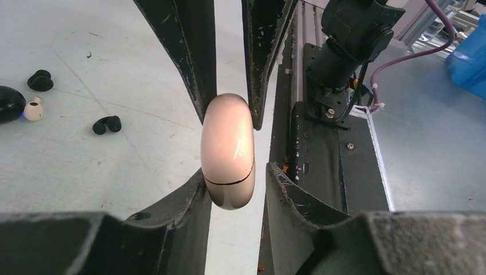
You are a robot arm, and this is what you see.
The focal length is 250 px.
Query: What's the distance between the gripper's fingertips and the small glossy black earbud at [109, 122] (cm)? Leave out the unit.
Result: 17
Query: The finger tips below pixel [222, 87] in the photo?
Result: yes
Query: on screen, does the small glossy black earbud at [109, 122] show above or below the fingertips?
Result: above
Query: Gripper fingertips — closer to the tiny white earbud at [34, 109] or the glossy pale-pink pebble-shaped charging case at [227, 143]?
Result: glossy pale-pink pebble-shaped charging case
